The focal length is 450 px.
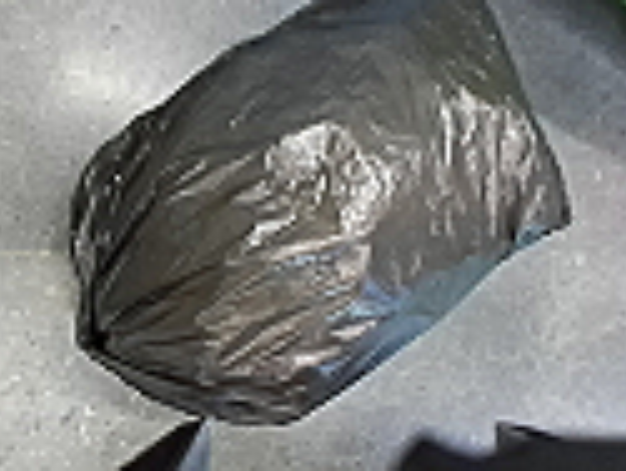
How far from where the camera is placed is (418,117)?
264 millimetres

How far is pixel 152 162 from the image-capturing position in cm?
23.5

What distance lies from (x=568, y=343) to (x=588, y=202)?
0.222m

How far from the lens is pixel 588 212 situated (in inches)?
29.69

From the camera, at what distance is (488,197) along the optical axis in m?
0.289

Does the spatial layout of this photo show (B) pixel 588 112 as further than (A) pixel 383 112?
Yes

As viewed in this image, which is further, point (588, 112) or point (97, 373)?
point (588, 112)

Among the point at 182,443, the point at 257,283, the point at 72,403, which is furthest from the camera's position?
the point at 72,403

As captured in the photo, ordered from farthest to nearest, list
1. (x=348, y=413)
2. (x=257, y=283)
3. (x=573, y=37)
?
(x=573, y=37)
(x=348, y=413)
(x=257, y=283)

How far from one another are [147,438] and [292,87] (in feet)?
1.161

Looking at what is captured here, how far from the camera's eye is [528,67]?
2.220ft

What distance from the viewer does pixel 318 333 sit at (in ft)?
0.797

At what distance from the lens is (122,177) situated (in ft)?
0.816

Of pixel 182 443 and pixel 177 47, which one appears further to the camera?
pixel 177 47

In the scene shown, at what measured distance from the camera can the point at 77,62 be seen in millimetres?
382

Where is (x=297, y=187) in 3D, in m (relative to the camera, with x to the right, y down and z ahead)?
(-0.008, -0.024, 0.230)

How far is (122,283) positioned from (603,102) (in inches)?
31.80

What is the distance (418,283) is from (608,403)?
71.6 centimetres

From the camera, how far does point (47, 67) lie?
0.371 m

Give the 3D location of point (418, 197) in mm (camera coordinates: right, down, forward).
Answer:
(58, -21, 260)

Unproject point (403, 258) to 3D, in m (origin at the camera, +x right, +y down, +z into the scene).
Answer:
(0.050, 0.013, 0.258)

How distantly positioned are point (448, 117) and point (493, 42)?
8.3 cm

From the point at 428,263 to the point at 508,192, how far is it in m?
0.077
